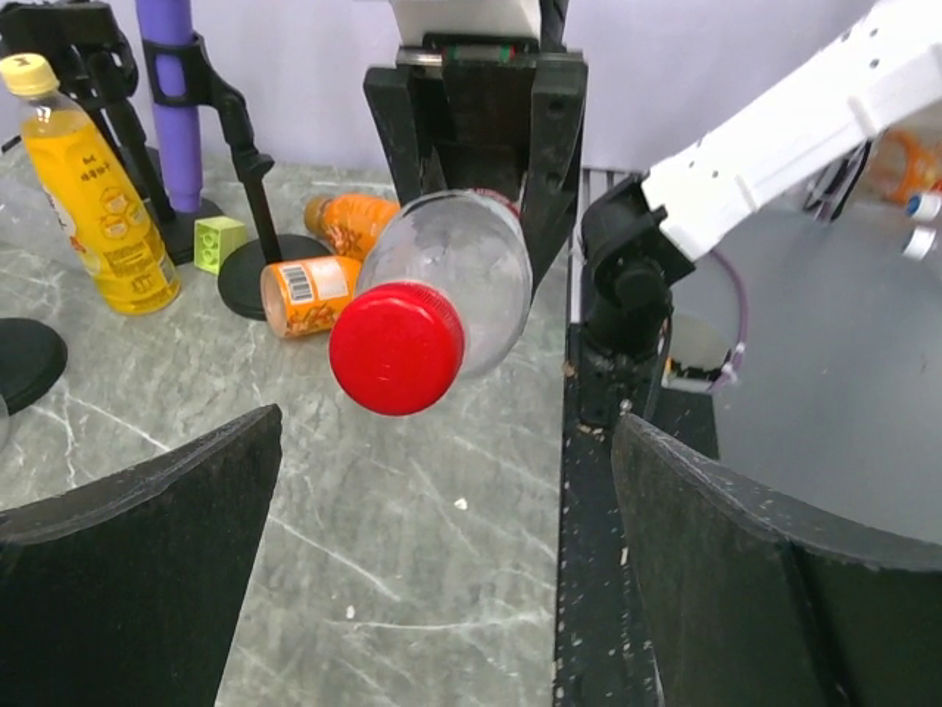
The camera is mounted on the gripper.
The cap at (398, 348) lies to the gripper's left.
